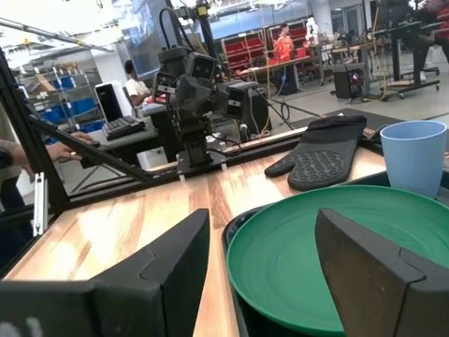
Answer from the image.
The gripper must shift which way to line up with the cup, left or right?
Right.
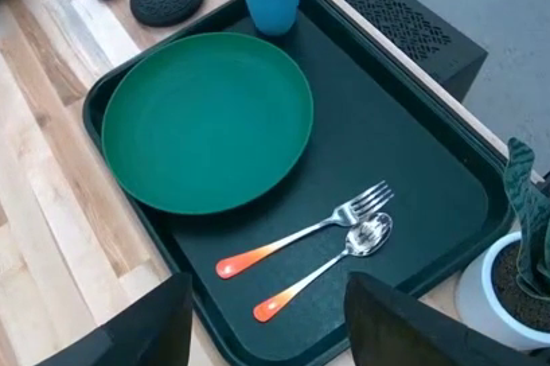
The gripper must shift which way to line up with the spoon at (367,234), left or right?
Right.
